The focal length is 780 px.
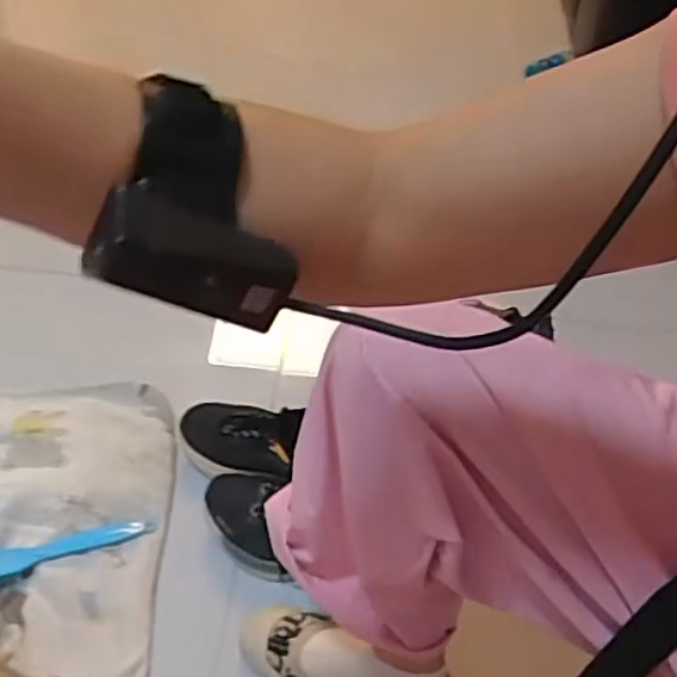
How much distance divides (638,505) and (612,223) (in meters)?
0.325

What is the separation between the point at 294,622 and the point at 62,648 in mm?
248

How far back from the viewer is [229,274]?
0.276 metres

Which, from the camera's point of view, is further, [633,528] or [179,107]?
[633,528]

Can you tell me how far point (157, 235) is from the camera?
258mm

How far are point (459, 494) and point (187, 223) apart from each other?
303 mm

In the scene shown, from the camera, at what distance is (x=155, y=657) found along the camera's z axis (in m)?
0.806

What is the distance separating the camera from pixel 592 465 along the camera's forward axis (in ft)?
1.623

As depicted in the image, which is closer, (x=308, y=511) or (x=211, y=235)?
(x=211, y=235)

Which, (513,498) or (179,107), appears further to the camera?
(513,498)

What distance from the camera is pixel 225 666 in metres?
0.807

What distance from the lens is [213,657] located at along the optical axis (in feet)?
2.663

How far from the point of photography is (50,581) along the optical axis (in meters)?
0.876

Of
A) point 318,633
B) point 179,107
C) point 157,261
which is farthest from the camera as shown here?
point 318,633

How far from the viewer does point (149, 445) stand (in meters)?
1.023

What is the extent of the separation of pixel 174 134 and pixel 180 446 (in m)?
0.775

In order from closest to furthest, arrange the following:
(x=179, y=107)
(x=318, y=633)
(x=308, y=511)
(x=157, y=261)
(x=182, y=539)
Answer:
1. (x=157, y=261)
2. (x=179, y=107)
3. (x=308, y=511)
4. (x=318, y=633)
5. (x=182, y=539)

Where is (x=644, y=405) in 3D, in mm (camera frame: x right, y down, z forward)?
(206, 45, 509)

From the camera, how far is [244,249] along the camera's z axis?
0.935 ft

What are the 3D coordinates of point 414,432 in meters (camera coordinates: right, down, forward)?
(0.050, 0.061, 0.504)

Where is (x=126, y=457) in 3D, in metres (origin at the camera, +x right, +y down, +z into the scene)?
(-0.267, 0.152, 1.006)

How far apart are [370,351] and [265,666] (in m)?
0.460

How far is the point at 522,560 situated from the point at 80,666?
53.8 centimetres
